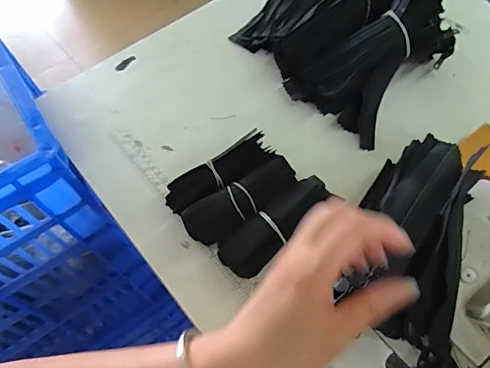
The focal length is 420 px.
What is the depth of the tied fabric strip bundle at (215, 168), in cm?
42.9
